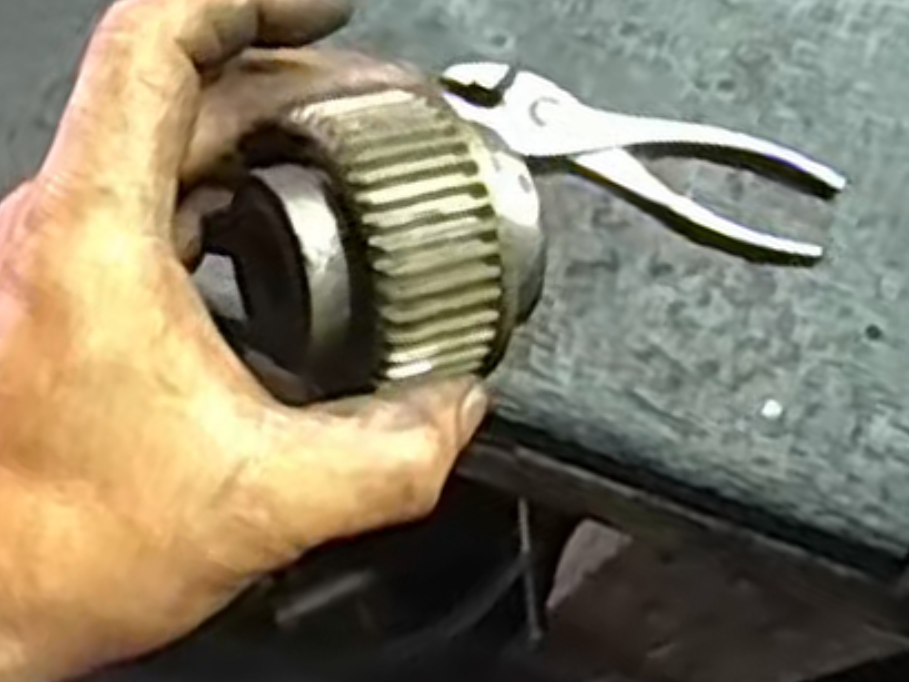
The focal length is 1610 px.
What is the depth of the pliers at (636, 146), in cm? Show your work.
Opposite edges: (439, 73), (844, 190)
Real size across the view: about 15.6 cm
Size in pixels = sqrt((844 - 439)^2 + (190 - 73)^2) = 422 px
Depth = focal length * real size / size in pixels = 1610 * 15.6 / 422 = 59.5 cm
